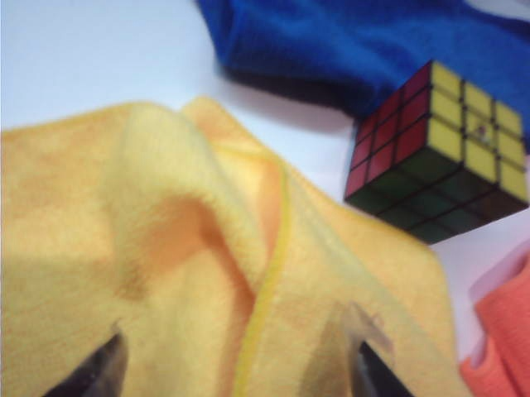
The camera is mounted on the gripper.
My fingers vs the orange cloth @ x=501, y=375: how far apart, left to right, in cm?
That's 12 centimeters right.

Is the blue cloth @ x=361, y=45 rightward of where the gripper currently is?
Yes.

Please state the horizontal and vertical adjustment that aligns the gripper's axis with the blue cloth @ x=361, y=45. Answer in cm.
Move the gripper 6 centimeters right and 5 centimeters up.

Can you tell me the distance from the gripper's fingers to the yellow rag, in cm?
I'd put it at 5 centimeters.

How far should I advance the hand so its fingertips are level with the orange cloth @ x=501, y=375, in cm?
That'd be 5 centimeters.

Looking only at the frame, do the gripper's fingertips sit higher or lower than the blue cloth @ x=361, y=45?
The gripper's fingertips are lower in the frame.

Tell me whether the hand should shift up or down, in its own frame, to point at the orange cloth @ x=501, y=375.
Shift down.

